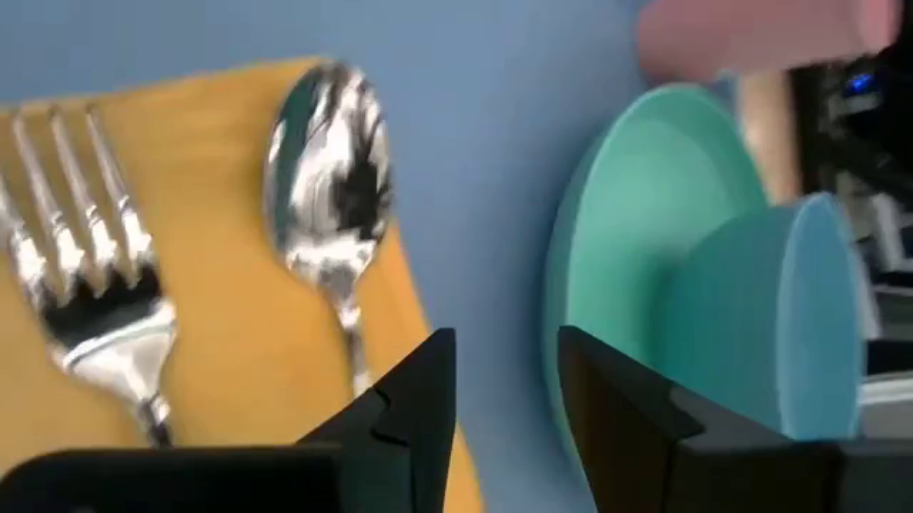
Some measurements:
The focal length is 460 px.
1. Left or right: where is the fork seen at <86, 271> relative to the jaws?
Left
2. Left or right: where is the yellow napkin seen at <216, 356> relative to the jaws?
Left
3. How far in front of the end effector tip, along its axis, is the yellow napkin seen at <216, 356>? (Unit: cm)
About 2.2 centimetres
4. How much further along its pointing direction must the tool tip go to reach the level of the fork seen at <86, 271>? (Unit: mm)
About 11 millimetres
